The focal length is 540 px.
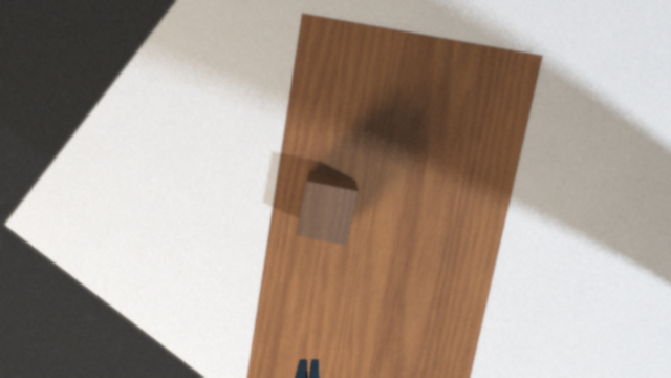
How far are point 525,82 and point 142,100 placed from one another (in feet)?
1.074

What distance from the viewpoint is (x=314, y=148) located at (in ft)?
1.547

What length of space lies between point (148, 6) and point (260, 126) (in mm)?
751

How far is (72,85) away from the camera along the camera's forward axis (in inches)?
43.55

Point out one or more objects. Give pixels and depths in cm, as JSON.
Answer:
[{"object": "block", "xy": [327, 208], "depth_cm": 42.0}]

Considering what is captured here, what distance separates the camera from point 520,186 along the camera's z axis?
47.8 centimetres

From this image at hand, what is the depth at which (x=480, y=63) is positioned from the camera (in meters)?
0.460

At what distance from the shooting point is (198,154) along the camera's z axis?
1.551 feet

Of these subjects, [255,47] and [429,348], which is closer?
[255,47]

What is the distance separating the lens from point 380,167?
1.557 feet

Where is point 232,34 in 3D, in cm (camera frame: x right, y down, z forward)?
(-8.7, -13.0, 45.6)

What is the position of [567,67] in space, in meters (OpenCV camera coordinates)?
(0.197, -0.103, 0.461)

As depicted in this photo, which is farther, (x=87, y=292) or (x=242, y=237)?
(x=87, y=292)

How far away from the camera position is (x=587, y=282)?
49.3 cm

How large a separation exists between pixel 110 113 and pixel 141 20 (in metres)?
0.703

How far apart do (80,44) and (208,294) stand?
816mm

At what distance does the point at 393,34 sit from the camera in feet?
1.496

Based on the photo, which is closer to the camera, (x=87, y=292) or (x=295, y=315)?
(x=295, y=315)
